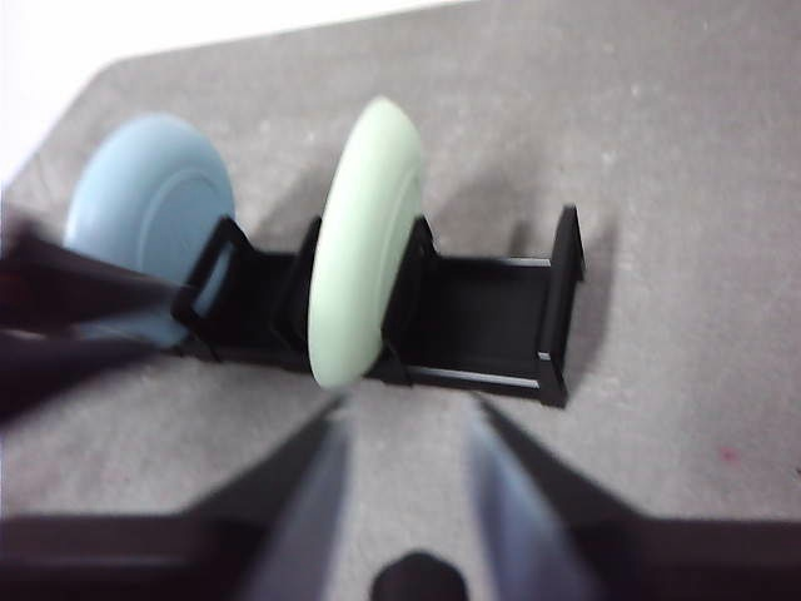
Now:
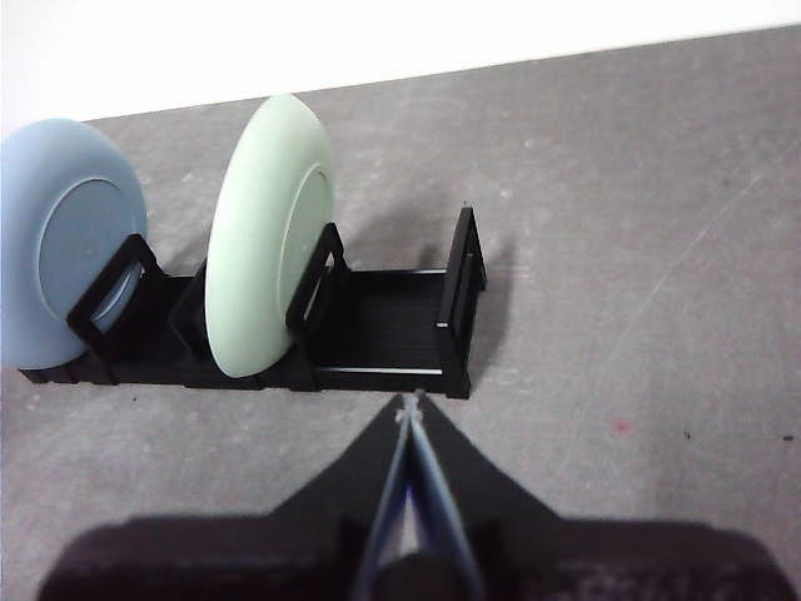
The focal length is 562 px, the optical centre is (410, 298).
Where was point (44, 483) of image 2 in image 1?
[168, 459]
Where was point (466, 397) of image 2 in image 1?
[562, 406]
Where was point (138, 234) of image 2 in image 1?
[228, 218]
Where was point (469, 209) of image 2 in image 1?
[573, 209]
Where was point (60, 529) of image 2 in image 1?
[187, 505]
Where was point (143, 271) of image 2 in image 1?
[234, 249]
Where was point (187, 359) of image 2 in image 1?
[287, 352]
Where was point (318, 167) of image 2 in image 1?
[413, 175]
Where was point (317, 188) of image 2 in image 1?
[410, 194]
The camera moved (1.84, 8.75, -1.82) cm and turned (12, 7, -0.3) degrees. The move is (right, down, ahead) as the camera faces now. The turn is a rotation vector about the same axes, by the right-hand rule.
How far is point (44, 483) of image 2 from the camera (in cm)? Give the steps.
Same point in image 1: (168, 459)
Lens distortion: small
With the camera's turn undone = (168, 459) rotated by (-12, -7, 0.3) degrees = (52, 612)
Parallax in y = 612 − 483 = 129 px
Pixels from centre = 612 − 298 = 314 px
Depth = (focal length × move down − pixels from centre × move ahead) / parallax = (562 × 8.75 − 314 × (-1.82)) / 129 = (4917.5 − (-571.48)) / 129 = 5488.98 / 129 = 42.6 cm
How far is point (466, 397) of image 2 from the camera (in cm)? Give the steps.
Same point in image 1: (562, 406)
Lens distortion: small
With the camera's turn undone = (562, 406) rotated by (-12, -7, 0.3) degrees = (497, 531)
Parallax in y = 531 − 397 = 134 px
Pixels from centre = 531 − 298 = 233 px
Depth = (focal length × move down − pixels from centre × move ahead) / parallax = (562 × 8.75 − 233 × (-1.82)) / 134 = (4917.5 − (-424.06)) / 134 = 5341.56 / 134 = 39.9 cm
